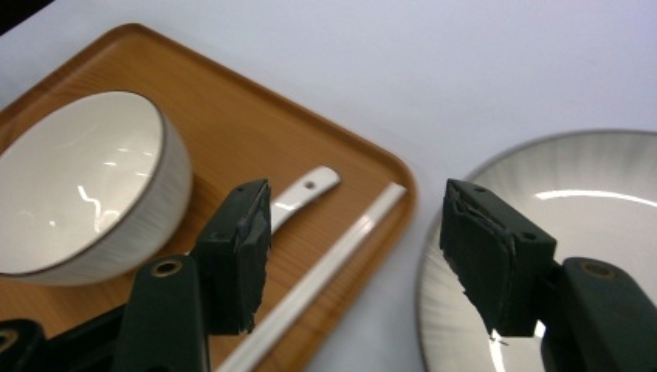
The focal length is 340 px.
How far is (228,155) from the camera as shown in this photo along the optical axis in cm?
24.8

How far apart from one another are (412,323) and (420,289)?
0.108 feet

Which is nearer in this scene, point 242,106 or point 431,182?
point 431,182

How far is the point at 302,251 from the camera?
19.8cm

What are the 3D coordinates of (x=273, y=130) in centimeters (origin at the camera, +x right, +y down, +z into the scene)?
(-4.0, -4.0, 25.0)

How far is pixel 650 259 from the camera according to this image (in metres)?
0.163

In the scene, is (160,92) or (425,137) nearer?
(425,137)

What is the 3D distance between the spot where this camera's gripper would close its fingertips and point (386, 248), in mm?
80

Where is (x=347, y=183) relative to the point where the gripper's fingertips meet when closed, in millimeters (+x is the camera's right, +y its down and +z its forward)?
(4, -8, 102)

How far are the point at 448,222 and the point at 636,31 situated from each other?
0.252 meters

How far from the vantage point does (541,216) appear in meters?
0.180

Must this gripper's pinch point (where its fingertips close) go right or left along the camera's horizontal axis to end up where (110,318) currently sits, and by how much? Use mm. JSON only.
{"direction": "left", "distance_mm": 50}

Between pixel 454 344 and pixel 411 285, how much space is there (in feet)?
0.124

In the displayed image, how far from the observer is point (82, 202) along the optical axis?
0.214m

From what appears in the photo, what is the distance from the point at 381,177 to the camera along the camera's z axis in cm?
21.1

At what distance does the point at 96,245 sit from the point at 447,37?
271mm

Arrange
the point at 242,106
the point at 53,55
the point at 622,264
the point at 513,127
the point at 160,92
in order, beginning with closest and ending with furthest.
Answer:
the point at 622,264, the point at 513,127, the point at 242,106, the point at 160,92, the point at 53,55

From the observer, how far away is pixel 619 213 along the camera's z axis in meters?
0.175

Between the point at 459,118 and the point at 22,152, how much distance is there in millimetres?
275

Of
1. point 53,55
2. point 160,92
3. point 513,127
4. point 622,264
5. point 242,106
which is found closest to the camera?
point 622,264

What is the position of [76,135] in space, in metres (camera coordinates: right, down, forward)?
(-0.159, -0.031, 0.211)

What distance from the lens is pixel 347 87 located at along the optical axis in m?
0.260

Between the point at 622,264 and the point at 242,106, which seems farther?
the point at 242,106

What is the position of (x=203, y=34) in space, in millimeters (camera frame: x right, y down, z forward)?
(-125, -152, 338)

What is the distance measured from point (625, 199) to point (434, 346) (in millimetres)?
129

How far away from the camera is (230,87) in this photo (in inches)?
11.26

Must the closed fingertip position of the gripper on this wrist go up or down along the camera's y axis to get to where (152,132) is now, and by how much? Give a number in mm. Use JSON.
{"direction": "up", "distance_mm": 38}
